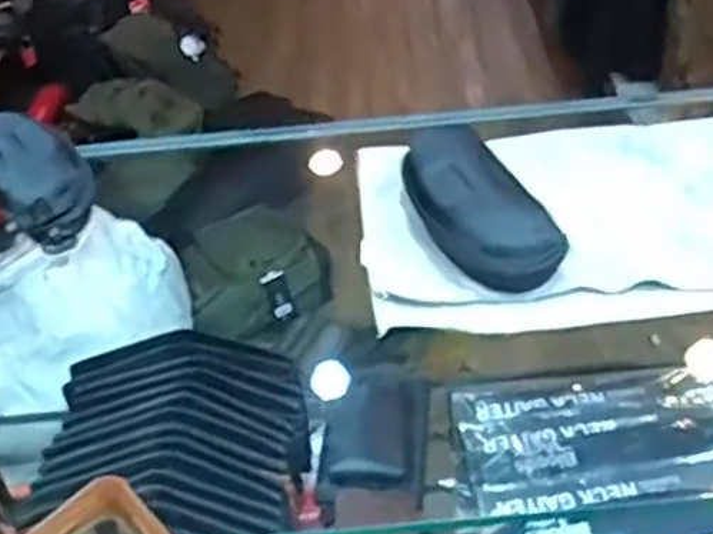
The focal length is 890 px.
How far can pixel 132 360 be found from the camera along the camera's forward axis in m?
0.838

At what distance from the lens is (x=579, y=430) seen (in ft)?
2.580

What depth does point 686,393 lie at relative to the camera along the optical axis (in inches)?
31.25

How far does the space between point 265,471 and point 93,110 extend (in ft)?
7.024

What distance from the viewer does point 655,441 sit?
30.31 inches

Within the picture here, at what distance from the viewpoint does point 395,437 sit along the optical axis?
32.16 inches

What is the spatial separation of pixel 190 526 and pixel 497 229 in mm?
342

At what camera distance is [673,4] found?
8.262ft

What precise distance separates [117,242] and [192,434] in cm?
125.4

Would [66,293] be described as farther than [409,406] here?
Yes

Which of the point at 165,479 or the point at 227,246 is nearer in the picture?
the point at 165,479

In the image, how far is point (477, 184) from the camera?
0.573 metres

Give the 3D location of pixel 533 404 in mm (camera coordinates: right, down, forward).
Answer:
(163, 127, 821)

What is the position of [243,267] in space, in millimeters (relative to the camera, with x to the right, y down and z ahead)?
(-270, 1, 2152)

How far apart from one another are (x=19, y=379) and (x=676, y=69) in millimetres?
1860

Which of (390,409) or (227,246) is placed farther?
(227,246)

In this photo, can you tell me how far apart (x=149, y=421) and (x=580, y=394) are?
390mm

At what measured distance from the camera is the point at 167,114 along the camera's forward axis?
2600 millimetres

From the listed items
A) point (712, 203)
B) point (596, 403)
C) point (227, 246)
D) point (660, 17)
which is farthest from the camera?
point (660, 17)

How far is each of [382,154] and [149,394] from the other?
313 mm

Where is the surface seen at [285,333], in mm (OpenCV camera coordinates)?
(-168, 156, 2129)

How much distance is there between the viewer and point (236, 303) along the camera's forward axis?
2.068 m

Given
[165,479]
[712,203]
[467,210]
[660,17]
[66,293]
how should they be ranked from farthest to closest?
[660,17] → [66,293] → [165,479] → [712,203] → [467,210]
